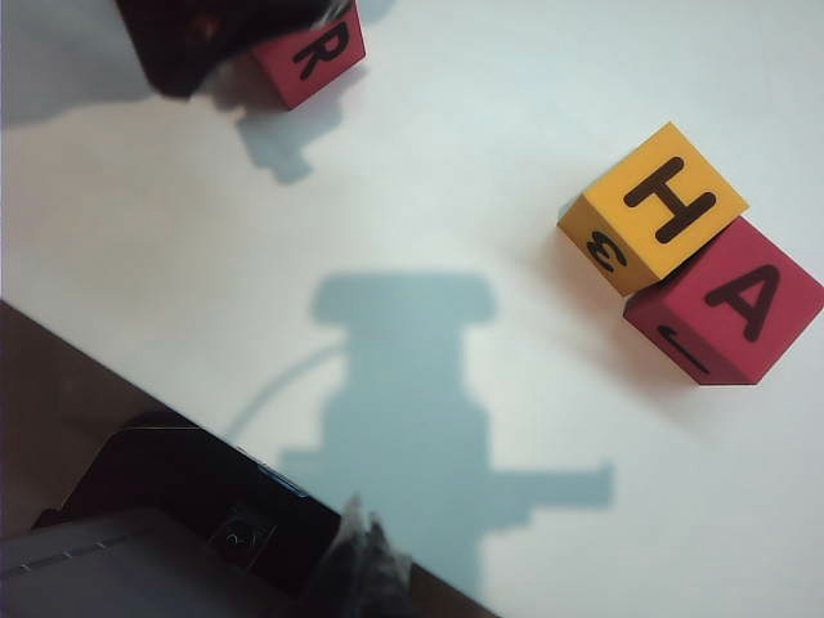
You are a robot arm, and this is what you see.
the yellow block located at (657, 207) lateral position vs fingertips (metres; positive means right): +0.106
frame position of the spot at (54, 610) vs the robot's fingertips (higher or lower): lower
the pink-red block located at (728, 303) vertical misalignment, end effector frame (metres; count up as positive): -0.044
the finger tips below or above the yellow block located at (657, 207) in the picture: below
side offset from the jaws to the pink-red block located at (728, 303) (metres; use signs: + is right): +0.133
